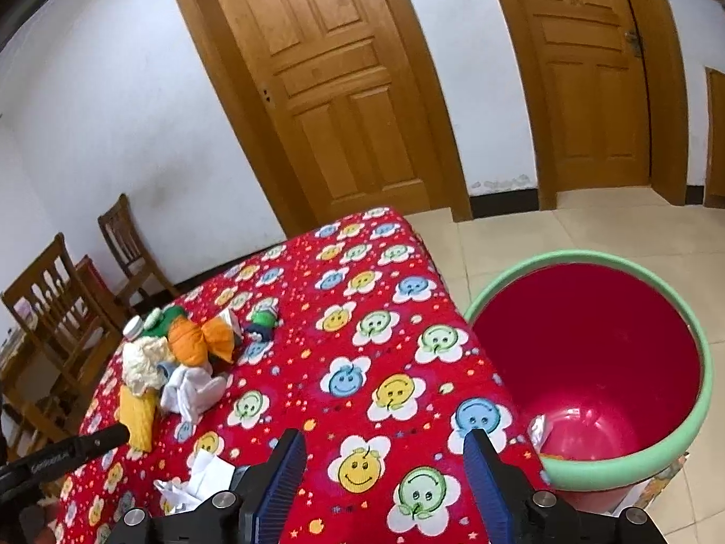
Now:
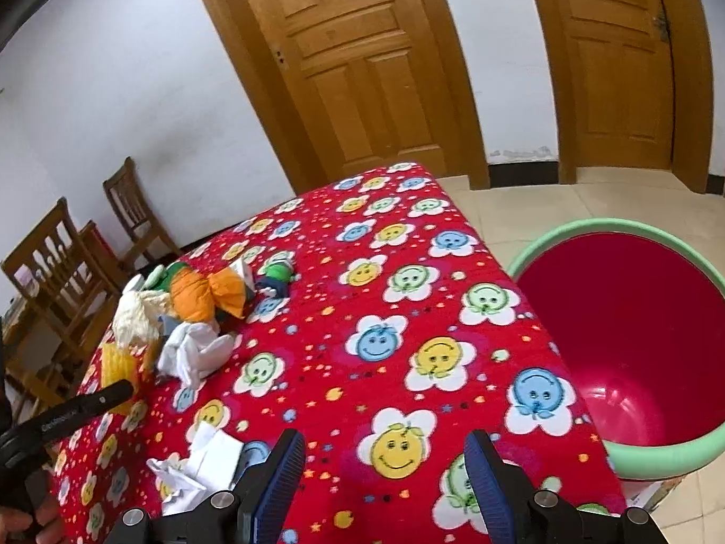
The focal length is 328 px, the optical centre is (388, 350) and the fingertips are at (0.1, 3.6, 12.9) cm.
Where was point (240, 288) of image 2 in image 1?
[230, 336]
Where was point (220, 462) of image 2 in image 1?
[216, 483]
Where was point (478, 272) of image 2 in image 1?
[433, 315]
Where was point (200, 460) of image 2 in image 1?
[199, 482]
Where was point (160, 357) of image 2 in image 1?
[161, 396]
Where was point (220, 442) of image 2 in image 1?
[216, 465]
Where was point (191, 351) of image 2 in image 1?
[190, 392]
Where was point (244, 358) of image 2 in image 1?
[235, 395]
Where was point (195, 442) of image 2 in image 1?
[194, 467]
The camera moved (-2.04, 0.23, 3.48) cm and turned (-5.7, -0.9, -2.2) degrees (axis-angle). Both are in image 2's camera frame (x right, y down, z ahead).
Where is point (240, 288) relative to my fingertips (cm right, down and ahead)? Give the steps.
In image 1: (230, 336)
Lens distortion: small
Without the rotation = (230, 336) rotated by (5.7, 0.9, 2.2) degrees = (236, 297)
Shift in y = 297 − 288 = 9 px, too small to triangulate
Depth by eye ≈ 24.7 cm
Right of the camera ≈ -12.1 cm
Down from the camera ≈ -5.0 cm
Offset = (right, down, depth) − fingertips = (-12.1, -5.0, 24.7) − (0.1, 3.6, 12.9) = (-12.2, -8.6, 11.8) cm
Between the fingers? no
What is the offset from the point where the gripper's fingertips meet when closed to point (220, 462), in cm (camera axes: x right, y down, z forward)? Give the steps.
In image 1: (216, 483)
Lens distortion: too large to triangulate
Depth by eye ≈ 16.4 cm
Right of the camera ≈ -9.7 cm
Down from the camera ≈ 6.5 cm
Offset = (right, down, depth) − fingertips = (-9.7, 6.5, 16.4) − (0.1, 3.6, 12.9) = (-9.8, 2.9, 3.5) cm
Between the fingers? no
